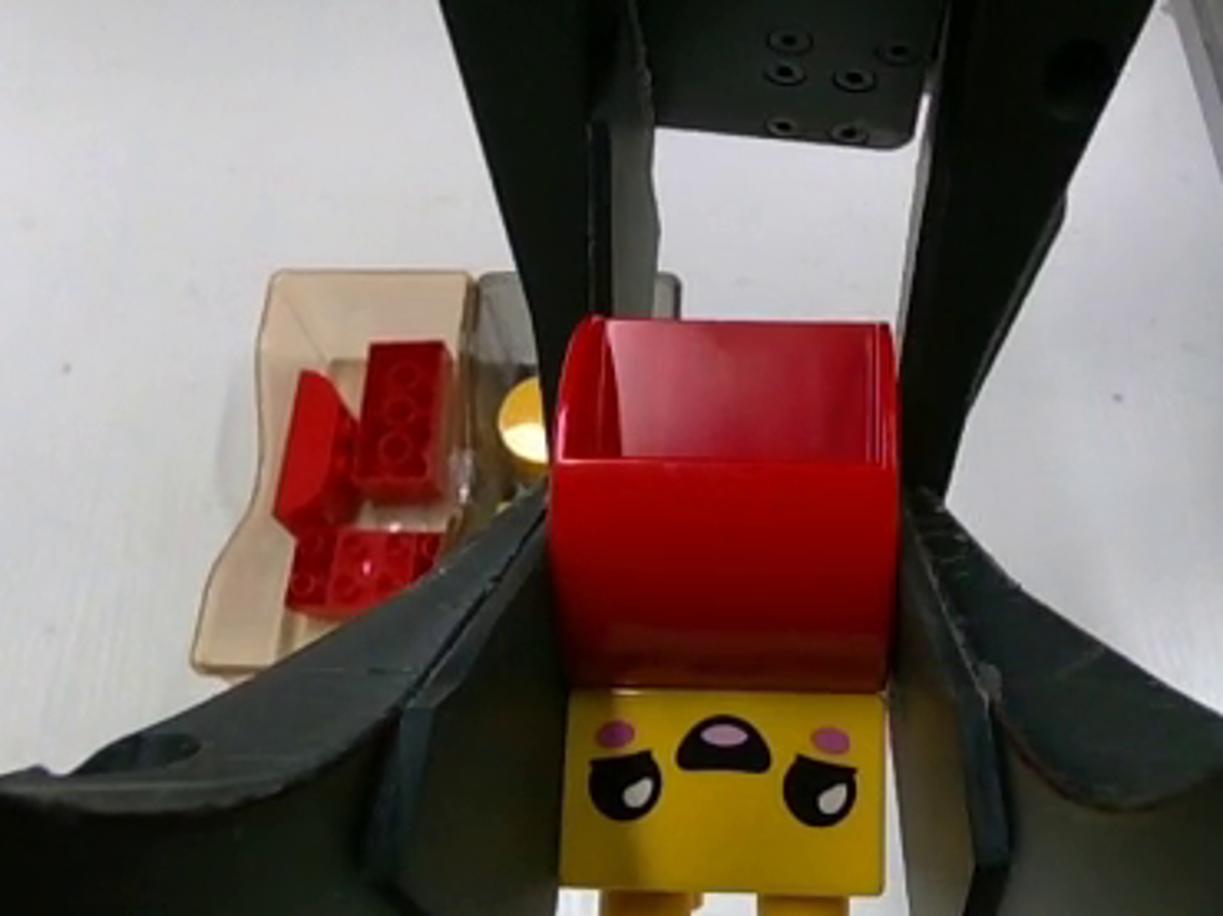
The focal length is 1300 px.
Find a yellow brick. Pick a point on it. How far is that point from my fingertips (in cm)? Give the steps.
Where the fingertips would meet: pixel (729, 510), depth ≈ 14.9 cm
Yellow brick: pixel (722, 788), depth ≈ 12.3 cm
Forward = object depth − fingertip depth = 12.3 − 14.9 = -2.6 cm
Right of the fingertips ≈ 0.0 cm
Down from the fingertips ≈ 2.4 cm
Distance = √(forward² + right² + down²) = √((-2.6)² + 0.0² + 2.4²) = 3.5 cm
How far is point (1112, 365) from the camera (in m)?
0.568
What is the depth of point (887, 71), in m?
0.179
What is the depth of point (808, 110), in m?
0.191
